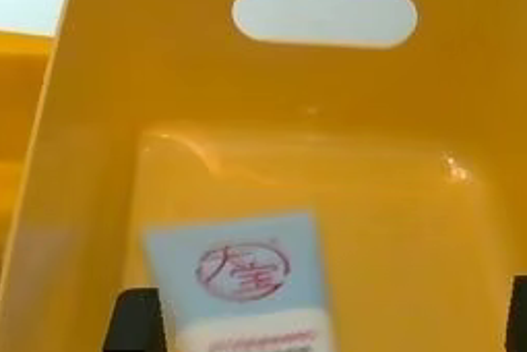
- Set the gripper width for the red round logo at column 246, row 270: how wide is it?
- 4 centimeters.
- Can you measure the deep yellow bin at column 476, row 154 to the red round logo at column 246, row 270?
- 15 centimeters.
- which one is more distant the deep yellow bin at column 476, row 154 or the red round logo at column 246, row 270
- The deep yellow bin.
